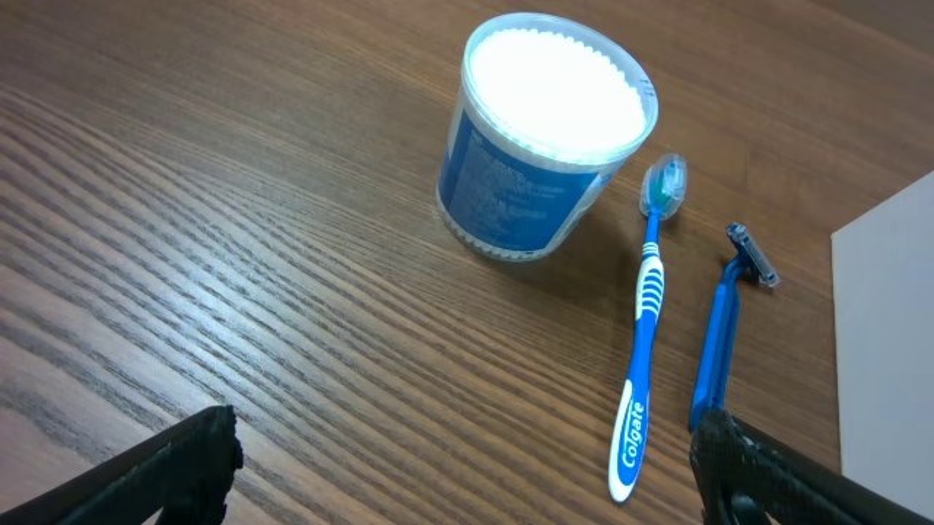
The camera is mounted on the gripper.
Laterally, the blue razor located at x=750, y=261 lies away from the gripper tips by 15.4 cm to the right.
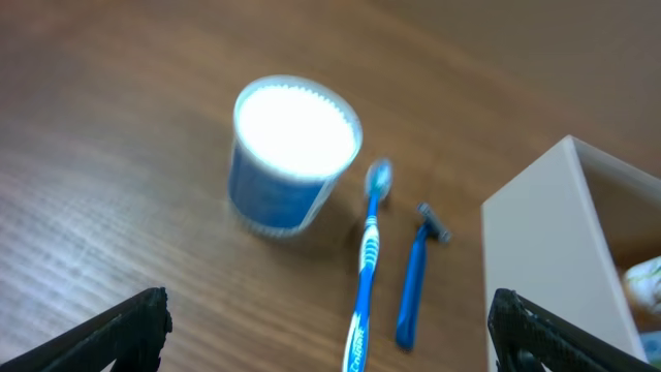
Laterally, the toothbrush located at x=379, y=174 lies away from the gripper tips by 4.2 cm to the right.
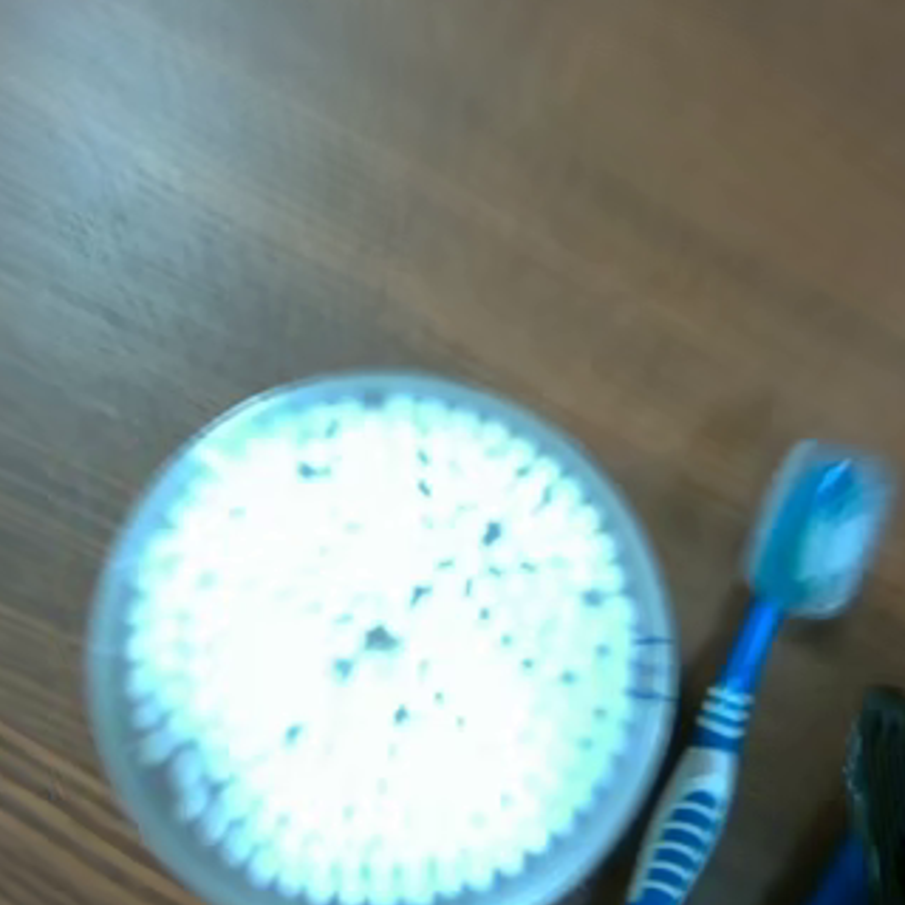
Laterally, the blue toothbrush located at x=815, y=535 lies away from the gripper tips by 8.5 cm to the right.
